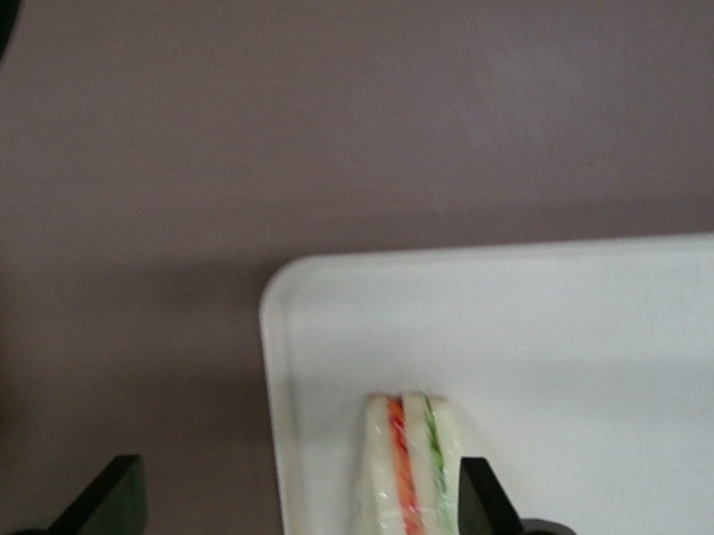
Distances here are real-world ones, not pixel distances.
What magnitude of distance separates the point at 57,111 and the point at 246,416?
8.04 inches

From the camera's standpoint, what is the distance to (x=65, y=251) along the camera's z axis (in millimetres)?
311

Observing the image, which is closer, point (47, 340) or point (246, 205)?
point (246, 205)

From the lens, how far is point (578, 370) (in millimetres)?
297

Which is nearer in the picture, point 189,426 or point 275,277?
point 275,277

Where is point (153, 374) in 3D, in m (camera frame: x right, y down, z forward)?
(-0.124, 0.065, 0.320)

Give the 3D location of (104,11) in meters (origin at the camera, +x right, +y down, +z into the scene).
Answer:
(-0.134, -0.136, 0.288)

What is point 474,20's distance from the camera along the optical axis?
274mm

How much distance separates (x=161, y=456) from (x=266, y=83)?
23.2 centimetres

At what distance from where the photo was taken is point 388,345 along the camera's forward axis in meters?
0.302

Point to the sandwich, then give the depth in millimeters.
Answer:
[405, 507], 265 millimeters

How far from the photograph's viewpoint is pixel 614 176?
0.919 ft

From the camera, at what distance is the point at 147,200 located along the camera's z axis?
0.303m

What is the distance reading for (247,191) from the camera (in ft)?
0.975

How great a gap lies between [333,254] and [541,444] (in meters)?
0.161

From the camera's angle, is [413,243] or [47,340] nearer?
[413,243]

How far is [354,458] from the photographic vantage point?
315 mm

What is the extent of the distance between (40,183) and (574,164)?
29.5 centimetres

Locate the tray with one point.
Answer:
(620,341)
